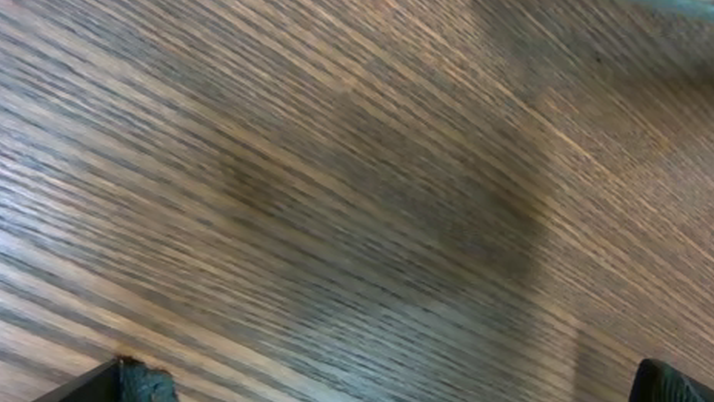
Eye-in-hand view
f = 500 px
Q1. Is the camera more than 8.4 in away from the spot at pixel (713, 250)? True or false?
A1. false

Q2. How far does the camera sit from the spot at pixel (83, 139)?
A2. The estimated depth of the spot at pixel (83, 139) from the camera is 3.5 in.

Q3. Check: the spot at pixel (46, 113) nearer than 7.2 in to camera? True or false?
A3. true

Q4. Distance to the spot at pixel (665, 250) exceeds distance to the spot at pixel (145, 99) by how much?
A4. Measured from the camera, the spot at pixel (665, 250) sits behind the spot at pixel (145, 99) by 1.5 in.

Q5. How much distance separates the camera from the spot at pixel (453, 139)?
A5. The camera's distance to the spot at pixel (453, 139) comes out to 4.1 in.

